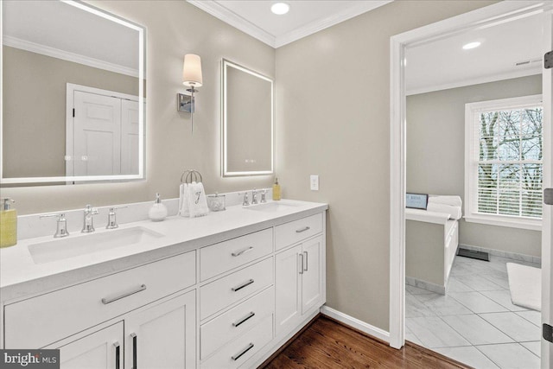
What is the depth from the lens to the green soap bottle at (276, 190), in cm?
246.3
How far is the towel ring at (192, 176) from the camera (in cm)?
191.9
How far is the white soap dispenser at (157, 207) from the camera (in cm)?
161.6
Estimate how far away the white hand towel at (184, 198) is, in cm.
177.2
